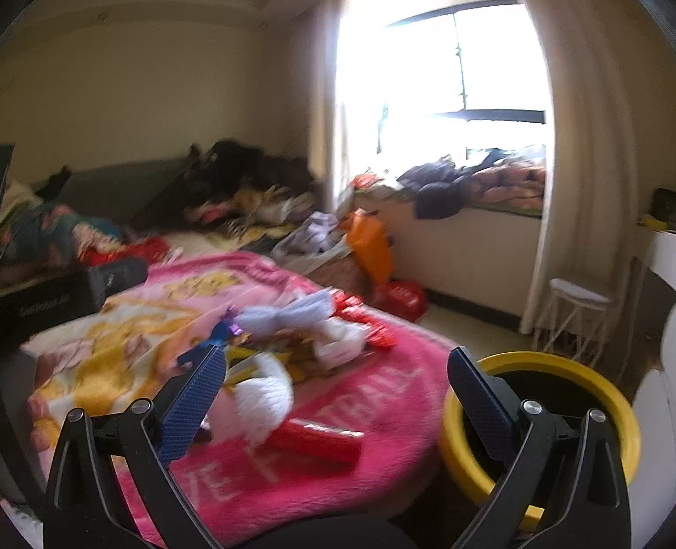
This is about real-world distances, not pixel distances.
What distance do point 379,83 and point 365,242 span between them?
1901mm

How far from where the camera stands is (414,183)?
66.12 inches

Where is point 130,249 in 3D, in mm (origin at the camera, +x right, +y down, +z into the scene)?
(-1029, -121, 1058)

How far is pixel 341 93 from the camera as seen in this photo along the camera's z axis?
5.721 ft

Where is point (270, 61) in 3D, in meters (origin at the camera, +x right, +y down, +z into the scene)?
(-0.767, -2.420, 2.317)

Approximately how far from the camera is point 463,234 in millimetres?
1458

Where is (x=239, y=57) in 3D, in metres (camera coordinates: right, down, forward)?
(-1.061, -2.336, 2.085)

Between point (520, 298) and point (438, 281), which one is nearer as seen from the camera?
point (520, 298)

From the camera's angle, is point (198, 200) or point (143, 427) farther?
point (198, 200)

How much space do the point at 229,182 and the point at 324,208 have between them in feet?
2.413

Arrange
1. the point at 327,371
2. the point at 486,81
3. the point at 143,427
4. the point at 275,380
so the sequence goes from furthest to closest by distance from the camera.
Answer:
the point at 486,81 > the point at 327,371 > the point at 275,380 > the point at 143,427

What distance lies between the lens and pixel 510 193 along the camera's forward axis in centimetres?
118.4

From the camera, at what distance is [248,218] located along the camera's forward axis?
71.31 inches

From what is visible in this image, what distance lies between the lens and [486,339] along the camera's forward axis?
1.282 meters

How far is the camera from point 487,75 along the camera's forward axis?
156.3cm

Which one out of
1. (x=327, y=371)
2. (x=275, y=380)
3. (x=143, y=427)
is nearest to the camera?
(x=143, y=427)

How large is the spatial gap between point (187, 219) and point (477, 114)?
2512 mm

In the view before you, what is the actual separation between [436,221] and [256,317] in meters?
1.439

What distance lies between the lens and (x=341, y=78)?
67.58 inches

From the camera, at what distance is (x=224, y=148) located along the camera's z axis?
1722 mm

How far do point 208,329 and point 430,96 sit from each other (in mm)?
2579

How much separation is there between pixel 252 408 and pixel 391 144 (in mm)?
2648
